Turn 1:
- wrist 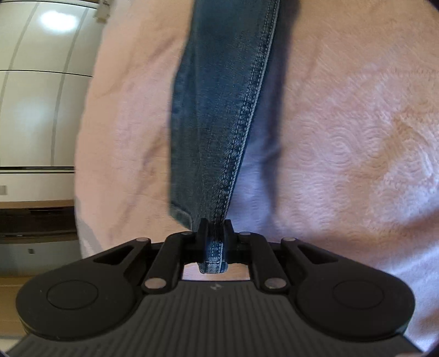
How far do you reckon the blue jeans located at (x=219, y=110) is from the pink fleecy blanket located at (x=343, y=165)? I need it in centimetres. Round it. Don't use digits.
ten centimetres

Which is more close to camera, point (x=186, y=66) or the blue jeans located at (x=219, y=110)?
the blue jeans located at (x=219, y=110)

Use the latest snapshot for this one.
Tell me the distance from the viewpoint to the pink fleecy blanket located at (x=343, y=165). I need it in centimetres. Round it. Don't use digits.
eleven centimetres

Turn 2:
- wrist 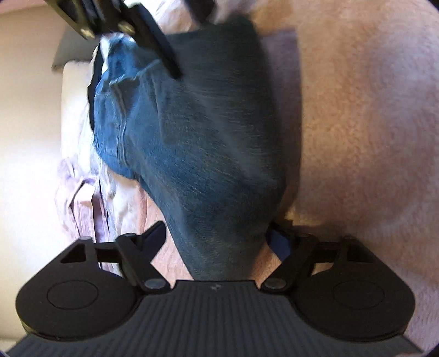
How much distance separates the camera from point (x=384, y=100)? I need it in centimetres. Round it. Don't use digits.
six centimetres

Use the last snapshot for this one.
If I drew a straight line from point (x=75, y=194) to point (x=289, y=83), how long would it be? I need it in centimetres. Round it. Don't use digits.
eighty-six centimetres

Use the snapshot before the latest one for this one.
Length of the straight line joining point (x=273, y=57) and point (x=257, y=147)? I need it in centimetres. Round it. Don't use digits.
eight centimetres

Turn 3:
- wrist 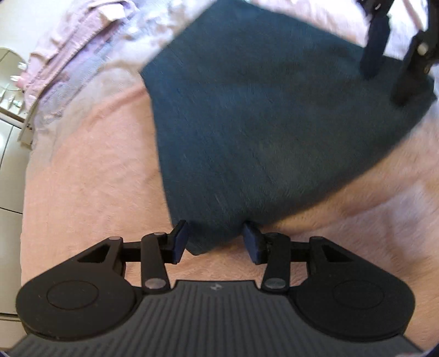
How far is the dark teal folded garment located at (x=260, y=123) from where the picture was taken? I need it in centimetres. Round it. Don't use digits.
sixteen centimetres

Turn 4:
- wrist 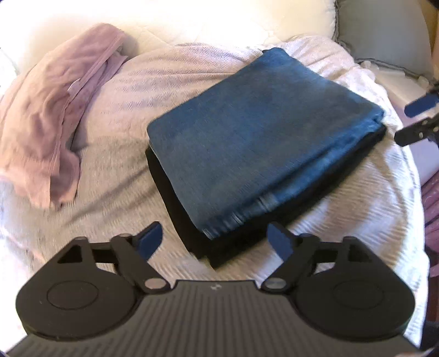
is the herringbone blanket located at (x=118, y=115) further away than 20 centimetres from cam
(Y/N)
Y

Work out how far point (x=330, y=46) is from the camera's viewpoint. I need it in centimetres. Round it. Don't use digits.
thirty-five centimetres

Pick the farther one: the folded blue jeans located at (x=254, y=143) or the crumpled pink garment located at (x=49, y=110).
the crumpled pink garment

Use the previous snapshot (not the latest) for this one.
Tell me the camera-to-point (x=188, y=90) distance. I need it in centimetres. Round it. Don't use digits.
twenty-one centimetres

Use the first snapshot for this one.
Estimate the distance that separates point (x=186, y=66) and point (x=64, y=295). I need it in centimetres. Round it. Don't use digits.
twenty-five centimetres

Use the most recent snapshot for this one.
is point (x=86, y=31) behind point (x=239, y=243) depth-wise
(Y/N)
Y

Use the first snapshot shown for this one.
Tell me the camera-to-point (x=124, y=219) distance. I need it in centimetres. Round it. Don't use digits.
thirty-four centimetres

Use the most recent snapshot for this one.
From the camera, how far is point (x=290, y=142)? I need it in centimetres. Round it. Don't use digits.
twenty-two centimetres

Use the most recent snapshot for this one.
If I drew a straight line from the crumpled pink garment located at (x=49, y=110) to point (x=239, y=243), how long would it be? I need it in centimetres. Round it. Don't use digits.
forty-three centimetres

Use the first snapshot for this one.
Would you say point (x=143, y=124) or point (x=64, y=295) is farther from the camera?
point (x=143, y=124)

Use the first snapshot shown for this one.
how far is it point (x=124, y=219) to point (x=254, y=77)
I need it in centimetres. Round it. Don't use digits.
thirty-two centimetres

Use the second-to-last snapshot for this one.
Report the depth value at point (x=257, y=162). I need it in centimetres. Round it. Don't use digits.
fifteen centimetres

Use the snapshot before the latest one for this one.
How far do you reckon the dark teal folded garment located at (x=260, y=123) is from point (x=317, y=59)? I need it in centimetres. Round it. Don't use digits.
eight centimetres

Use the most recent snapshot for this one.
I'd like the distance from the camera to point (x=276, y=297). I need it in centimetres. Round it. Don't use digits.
six centimetres

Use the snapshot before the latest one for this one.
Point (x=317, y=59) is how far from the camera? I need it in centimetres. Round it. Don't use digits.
thirteen centimetres

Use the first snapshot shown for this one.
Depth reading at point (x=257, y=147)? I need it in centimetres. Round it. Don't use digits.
sixteen centimetres

